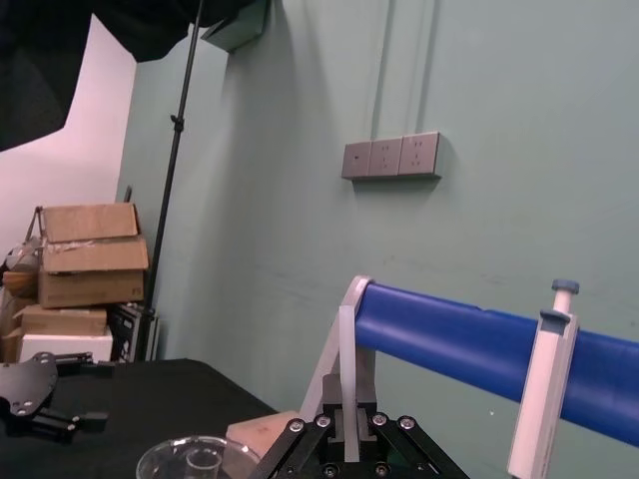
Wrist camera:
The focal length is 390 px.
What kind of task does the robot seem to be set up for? It seems to be set up for a lab-style task, such as handling a pipette and glassware.
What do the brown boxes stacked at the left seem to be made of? Cardboard
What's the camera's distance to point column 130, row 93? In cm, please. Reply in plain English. The camera sees point column 130, row 93 at a depth of 258 cm.
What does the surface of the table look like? The table has a plain black surface.
